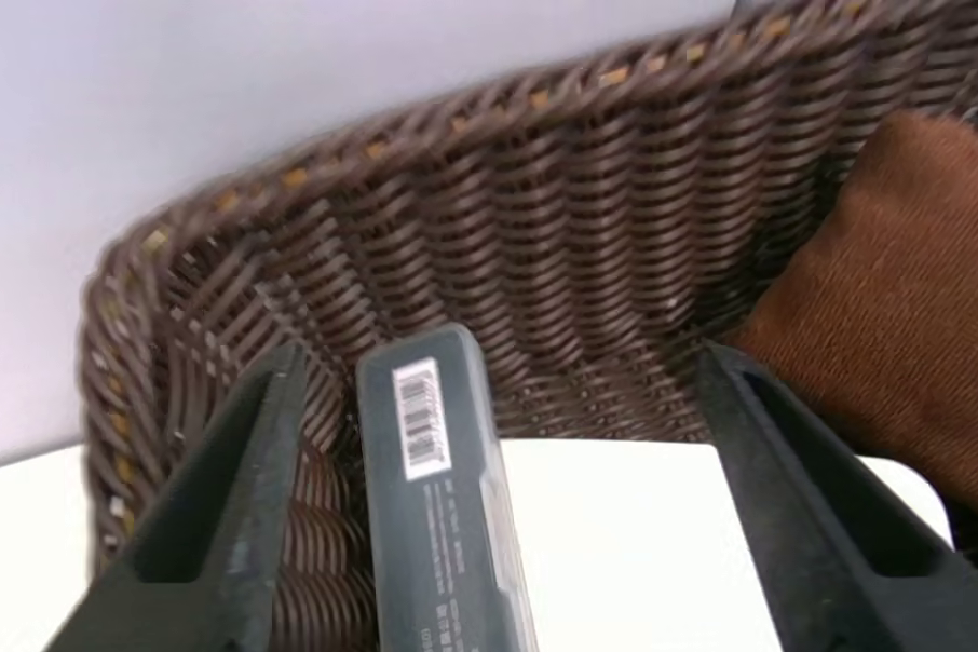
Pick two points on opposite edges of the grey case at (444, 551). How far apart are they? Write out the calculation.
Physical size ≈ 3.5 cm
Edge pixels: (373, 561), (517, 541)
Size in pixels = sqrt((517 - 373)^2 + (561 - 541)^2) = 145 px
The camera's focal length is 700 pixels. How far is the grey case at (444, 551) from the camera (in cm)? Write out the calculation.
Depth = focal length * physical size / size in pixels = 700 * 3.5 / 145 = 16.9 cm
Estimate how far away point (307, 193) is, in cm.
16.2
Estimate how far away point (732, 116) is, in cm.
17.8
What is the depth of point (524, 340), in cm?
22.7
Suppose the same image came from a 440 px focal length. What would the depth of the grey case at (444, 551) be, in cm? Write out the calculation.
Depth = focal length * physical size / size in pixels = 440 * 3.5 / 145 = 10.6 cm
